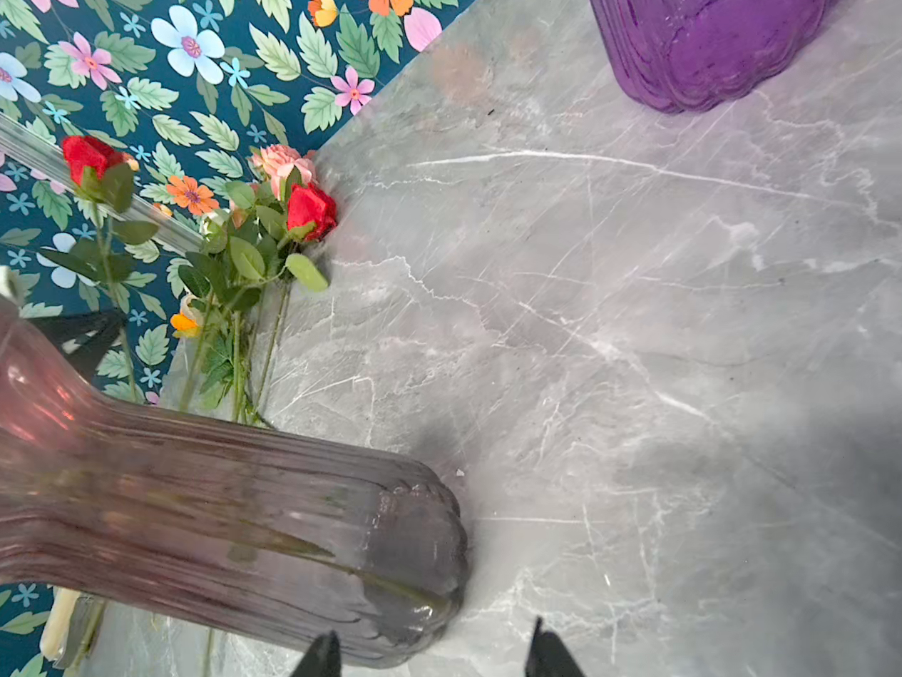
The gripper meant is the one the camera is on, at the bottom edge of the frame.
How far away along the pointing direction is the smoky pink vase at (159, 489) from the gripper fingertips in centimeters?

Looks like 7.3cm.

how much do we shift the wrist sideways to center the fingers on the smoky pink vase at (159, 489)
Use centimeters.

Roughly 9.4cm left for the smoky pink vase at (159, 489).

